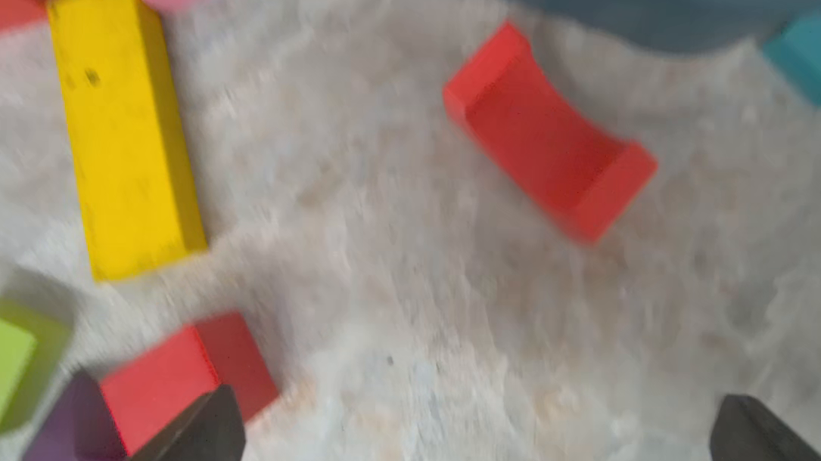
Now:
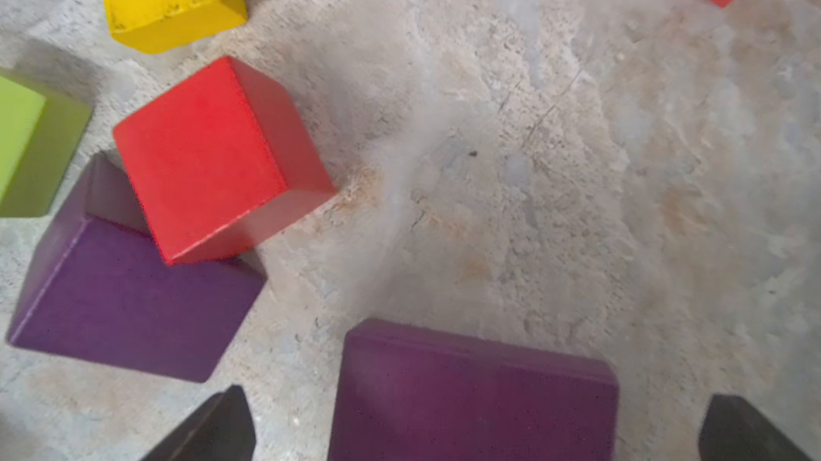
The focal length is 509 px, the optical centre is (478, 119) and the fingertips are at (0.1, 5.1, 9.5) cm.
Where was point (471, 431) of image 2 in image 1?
out of view
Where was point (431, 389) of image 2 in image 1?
out of view
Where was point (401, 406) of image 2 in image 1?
out of view
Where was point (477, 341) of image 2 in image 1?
out of view
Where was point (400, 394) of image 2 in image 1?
out of view
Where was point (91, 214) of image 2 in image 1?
[82, 452]
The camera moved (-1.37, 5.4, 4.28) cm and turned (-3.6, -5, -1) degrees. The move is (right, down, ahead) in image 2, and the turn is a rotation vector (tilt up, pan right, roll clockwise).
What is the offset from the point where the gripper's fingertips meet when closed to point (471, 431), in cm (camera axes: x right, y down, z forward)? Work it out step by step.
Match in image 1: out of view, so can't triangulate
Depth ≈ 10.1 cm
Right of the camera ≈ -0.1 cm
Down from the camera ≈ 5.8 cm
From the fingertips = (right, down, depth) − fingertips = (-0.1, 5.8, 10.1) − (0.1, 5.1, 9.5) = (-0.2, 0.7, 0.6) cm
Would closing now pinch that exact spot? yes
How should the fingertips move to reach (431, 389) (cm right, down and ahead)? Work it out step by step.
Match in image 1: out of view, so can't triangulate
Depth ≈ 10.3 cm
Right of the camera ≈ -0.9 cm
Down from the camera ≈ 5.1 cm
From the fingertips = (right, down, depth) − fingertips = (-0.9, 5.1, 10.3) − (0.1, 5.1, 9.5) = (-1.0, 0.0, 0.8) cm
Would closing now pinch that exact spot? maybe
